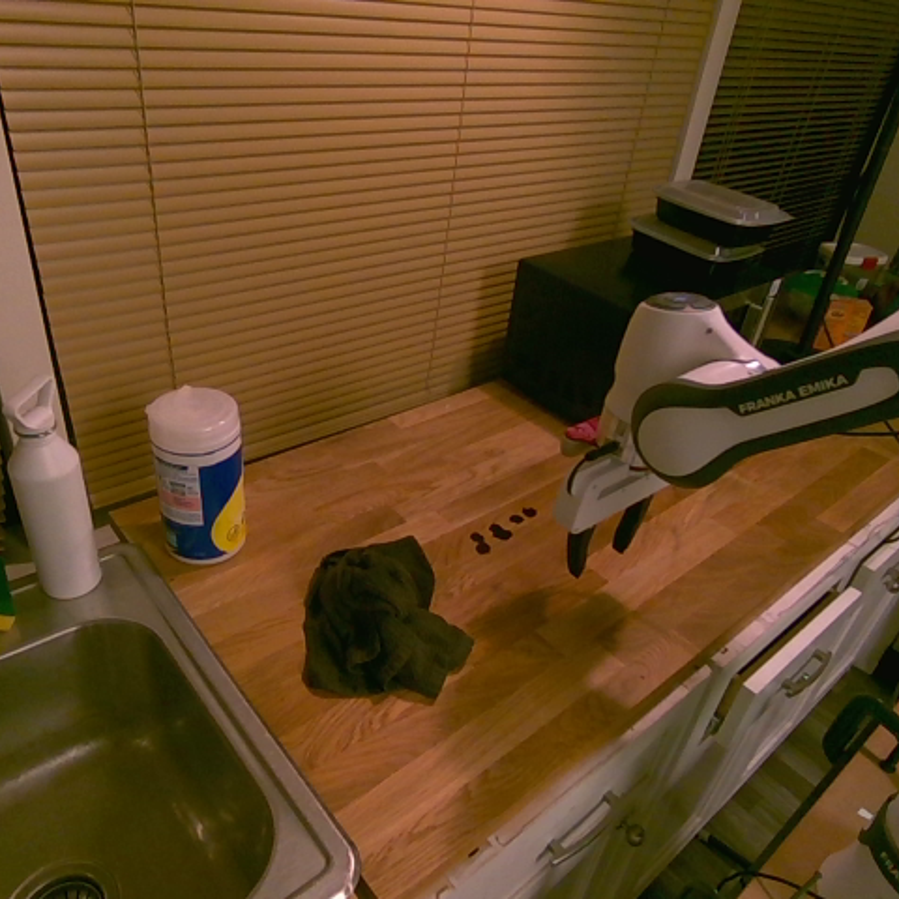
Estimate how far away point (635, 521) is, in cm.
91.7
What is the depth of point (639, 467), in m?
0.798
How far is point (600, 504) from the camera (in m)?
0.815
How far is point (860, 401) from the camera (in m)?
0.552
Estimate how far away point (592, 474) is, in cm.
78.5
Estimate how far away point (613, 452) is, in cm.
80.0
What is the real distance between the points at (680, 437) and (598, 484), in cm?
15.8
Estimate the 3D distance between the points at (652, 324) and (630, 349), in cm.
3.5
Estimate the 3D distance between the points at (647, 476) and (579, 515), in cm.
11.1
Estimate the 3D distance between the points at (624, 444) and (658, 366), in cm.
9.7
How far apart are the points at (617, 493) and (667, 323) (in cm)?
20.4
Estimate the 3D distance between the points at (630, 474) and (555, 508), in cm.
9.3
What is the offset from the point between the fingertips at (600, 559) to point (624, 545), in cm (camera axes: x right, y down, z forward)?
3.5, -1.4, 1.4
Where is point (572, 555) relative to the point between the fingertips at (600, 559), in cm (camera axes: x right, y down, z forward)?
-4.4, -1.0, -3.8
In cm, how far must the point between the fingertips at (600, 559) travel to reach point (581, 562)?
5.9
